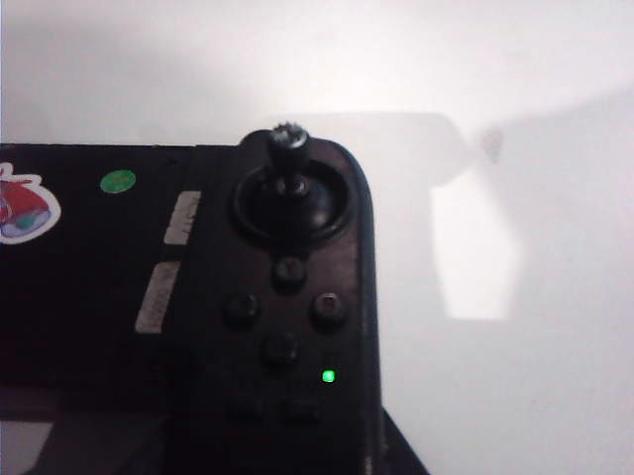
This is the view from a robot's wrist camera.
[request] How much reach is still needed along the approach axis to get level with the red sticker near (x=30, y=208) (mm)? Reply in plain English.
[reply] Ignoring sideways offset, the red sticker near (x=30, y=208) is ahead of the fingertips along the gripper's pointing direction by 45 mm.
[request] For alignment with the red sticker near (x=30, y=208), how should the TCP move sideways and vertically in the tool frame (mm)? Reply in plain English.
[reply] To point right at the red sticker near (x=30, y=208), I need to shift 71 mm to the left and 24 mm up.
